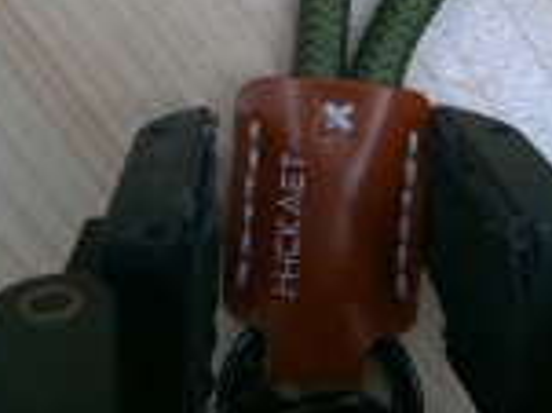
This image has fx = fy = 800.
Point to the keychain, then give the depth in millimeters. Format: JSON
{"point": [323, 221], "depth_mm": 85}
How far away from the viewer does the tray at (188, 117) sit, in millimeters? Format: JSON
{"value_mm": null}
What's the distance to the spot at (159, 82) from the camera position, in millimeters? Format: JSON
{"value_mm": 111}
